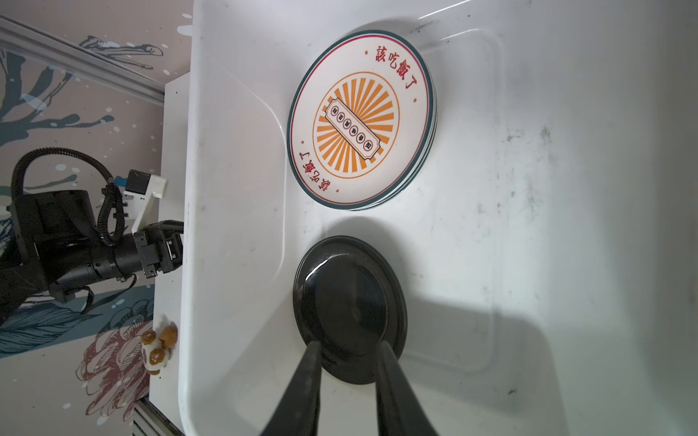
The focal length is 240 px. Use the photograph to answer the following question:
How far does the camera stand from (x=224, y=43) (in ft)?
0.810

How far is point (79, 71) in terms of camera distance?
20.05 inches

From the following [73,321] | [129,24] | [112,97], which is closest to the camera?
[129,24]

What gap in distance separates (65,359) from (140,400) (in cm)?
20.1

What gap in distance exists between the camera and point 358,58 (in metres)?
0.274

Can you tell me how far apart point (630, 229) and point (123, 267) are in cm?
56.4

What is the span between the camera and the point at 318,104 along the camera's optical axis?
0.305m

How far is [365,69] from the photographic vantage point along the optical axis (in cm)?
27.2

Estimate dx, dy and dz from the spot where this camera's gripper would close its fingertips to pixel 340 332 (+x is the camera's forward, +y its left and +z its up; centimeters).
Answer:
(19.6, 0.8, -8.1)

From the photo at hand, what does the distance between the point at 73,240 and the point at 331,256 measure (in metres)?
0.368

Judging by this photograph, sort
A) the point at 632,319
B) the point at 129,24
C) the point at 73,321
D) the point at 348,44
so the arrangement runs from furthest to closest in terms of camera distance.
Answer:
the point at 73,321 > the point at 129,24 > the point at 348,44 > the point at 632,319

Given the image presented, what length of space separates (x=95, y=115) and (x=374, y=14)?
645mm

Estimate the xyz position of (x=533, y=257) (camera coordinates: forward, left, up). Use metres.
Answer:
(0.204, -0.155, -0.034)

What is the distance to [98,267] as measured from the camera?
1.132 feet

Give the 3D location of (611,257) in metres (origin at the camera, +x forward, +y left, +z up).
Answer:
(0.179, -0.193, -0.029)

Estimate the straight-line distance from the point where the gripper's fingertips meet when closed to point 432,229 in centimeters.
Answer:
18.4

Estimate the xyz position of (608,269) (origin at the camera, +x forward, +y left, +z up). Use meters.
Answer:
(0.179, -0.191, -0.038)

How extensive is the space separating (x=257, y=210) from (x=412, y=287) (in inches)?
7.60

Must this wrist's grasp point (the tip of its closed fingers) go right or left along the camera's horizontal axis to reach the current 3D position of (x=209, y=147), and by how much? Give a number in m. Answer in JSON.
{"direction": "left", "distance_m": 0.134}

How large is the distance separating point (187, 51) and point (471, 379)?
679mm

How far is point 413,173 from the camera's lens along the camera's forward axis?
238mm

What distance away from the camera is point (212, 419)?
0.730 ft

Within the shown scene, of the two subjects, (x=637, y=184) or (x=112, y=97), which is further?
(x=112, y=97)

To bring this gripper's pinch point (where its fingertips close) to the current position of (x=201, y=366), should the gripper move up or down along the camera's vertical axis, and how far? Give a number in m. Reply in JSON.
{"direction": "down", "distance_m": 0.084}

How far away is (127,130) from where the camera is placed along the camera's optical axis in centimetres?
58.4

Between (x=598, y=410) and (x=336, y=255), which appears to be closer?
(x=598, y=410)

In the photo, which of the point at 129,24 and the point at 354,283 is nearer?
the point at 354,283
